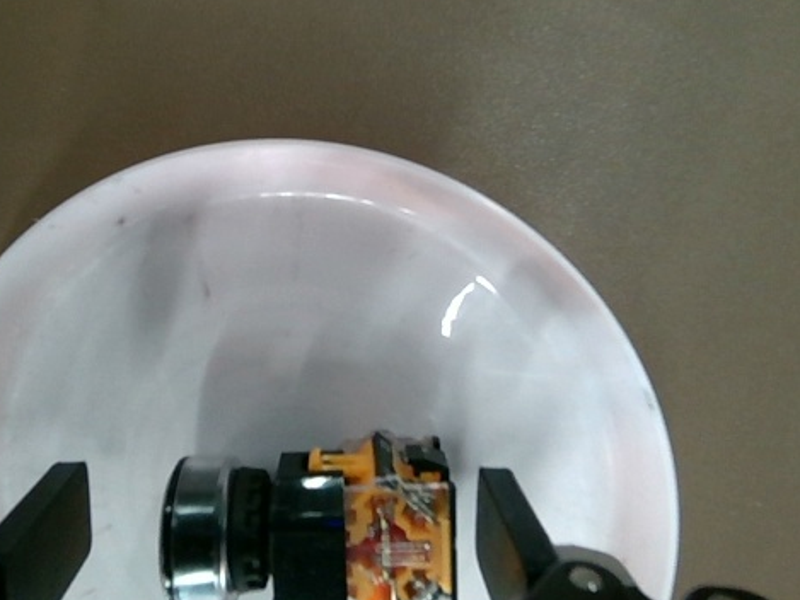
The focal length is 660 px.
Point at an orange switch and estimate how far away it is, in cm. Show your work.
Pixel: (330, 536)
Opposite edges: (160, 534), (452, 530)
Size in the image = √((452 - 160)² + (534 - 530)²) = 292 px
Actual size ≈ 6.6 cm
Distance = focal length · actual size / size in the image = 660 · 6.6 / 292 = 14.9 cm
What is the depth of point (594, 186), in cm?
16.4
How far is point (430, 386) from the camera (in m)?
0.17
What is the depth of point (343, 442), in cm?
17.4
